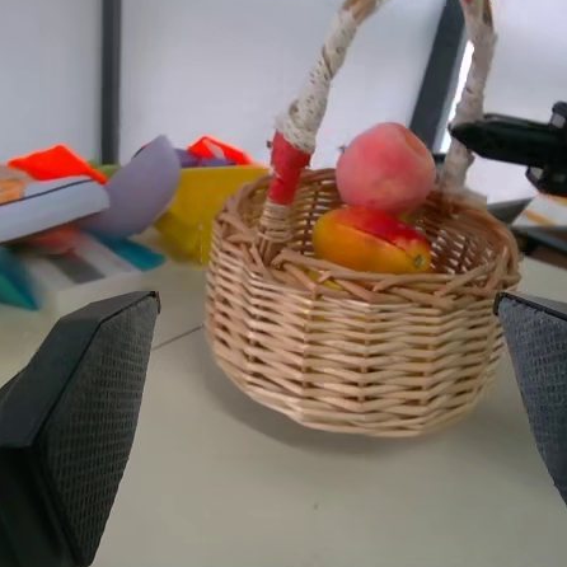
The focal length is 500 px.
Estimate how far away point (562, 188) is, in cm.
36.5
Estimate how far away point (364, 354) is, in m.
0.259
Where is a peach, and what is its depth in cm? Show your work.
Pixel: (387, 168)
Edges: (340, 157), (435, 177)
Span in pixels = sqrt((435 - 340)^2 + (177 - 157)^2) = 97 px
Physical span: about 6.8 cm
Depth = focal length * physical span / span in pixels = 500 * 6.8 / 97 = 35.1 cm
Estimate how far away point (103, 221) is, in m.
0.494
